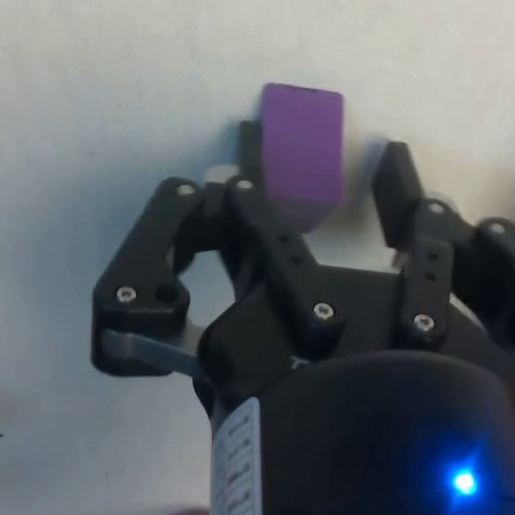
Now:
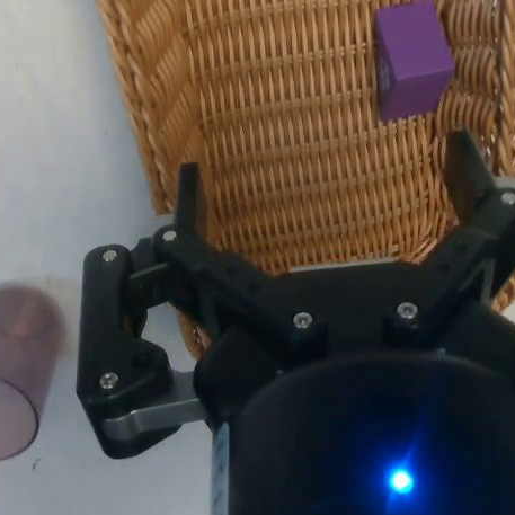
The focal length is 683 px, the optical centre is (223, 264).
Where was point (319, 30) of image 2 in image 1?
out of view
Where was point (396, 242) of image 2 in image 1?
out of view
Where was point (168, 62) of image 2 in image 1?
out of view
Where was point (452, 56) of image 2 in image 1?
out of view
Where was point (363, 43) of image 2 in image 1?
out of view
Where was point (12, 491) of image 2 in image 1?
out of view
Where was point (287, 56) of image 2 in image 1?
out of view
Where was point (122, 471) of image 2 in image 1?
out of view
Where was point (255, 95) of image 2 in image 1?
out of view
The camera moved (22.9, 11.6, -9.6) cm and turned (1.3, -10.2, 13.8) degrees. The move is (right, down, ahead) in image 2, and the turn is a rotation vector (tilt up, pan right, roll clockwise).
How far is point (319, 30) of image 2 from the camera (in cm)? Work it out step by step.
Same point in image 1: out of view, so can't triangulate
Estimated depth ~ 36.0 cm
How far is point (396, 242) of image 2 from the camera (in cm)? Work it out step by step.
Same point in image 1: out of view, so can't triangulate
Estimated depth ~ 43.4 cm
